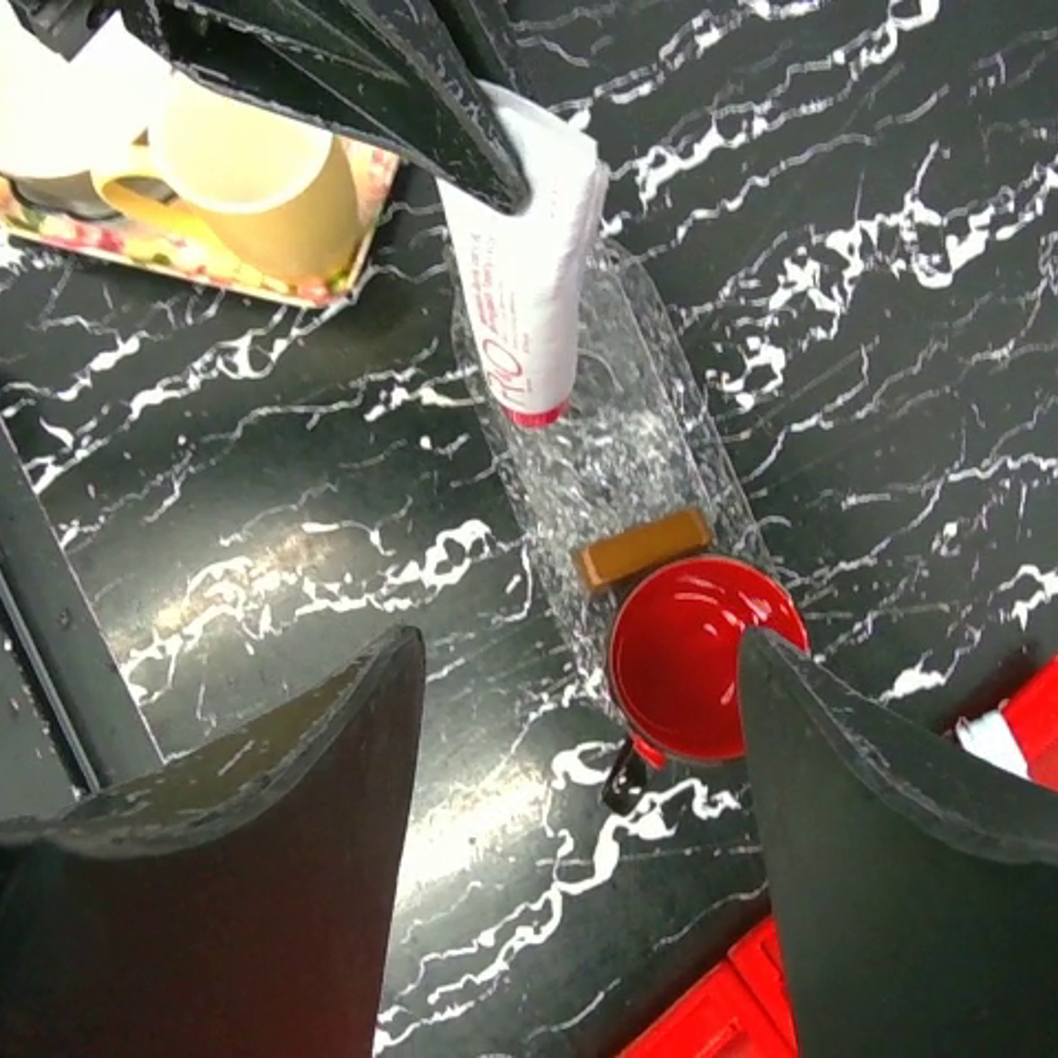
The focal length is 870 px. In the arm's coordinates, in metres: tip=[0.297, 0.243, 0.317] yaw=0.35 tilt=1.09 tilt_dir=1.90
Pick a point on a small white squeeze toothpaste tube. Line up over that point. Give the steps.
Small white squeeze toothpaste tube: at (527, 265)
Spot straight below the gripper: (576, 707)
Offset right in the image ≈ -0.013 m
Offset up in the image ≈ 0.099 m
Image right, in the arm's axes = (cos(yaw), sin(yaw)) = (cos(0.35), sin(0.35)) = (0.939, 0.343)
Image up, in the arm's axes = (-sin(yaw), cos(yaw)) = (-0.343, 0.939)
Move = offset right × image right + offset up × image up = -0.013 × (0.939, 0.343) + 0.099 × (-0.343, 0.939) = (-0.046, 0.089) m
Goal = tip + move = (0.297, 0.243) + (-0.046, 0.089) = (0.251, 0.332) m
Length of the move = √((-0.046)² + 0.089²) = 0.100 m
Lined up to begin with (within 0.02 m)? 0.100 ≥ 0.02, so no
